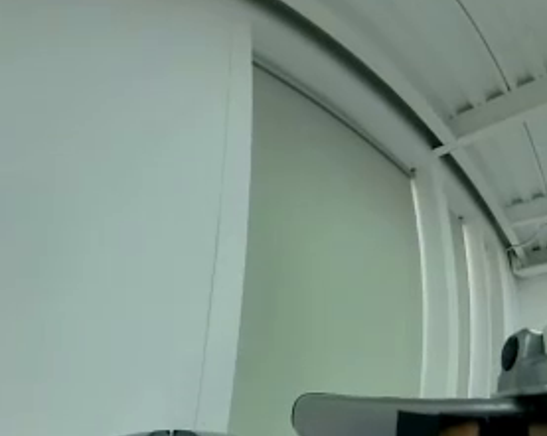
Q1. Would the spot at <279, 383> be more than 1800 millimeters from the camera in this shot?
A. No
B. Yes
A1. A

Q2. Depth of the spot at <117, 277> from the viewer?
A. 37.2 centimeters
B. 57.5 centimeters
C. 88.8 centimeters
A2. B

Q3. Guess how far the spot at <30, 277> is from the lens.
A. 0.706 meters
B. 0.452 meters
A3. B

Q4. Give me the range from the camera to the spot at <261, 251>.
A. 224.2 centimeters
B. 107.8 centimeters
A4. B

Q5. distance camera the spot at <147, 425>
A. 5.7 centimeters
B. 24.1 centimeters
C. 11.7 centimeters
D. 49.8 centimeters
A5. D

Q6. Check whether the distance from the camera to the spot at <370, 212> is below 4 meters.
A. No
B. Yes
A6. B

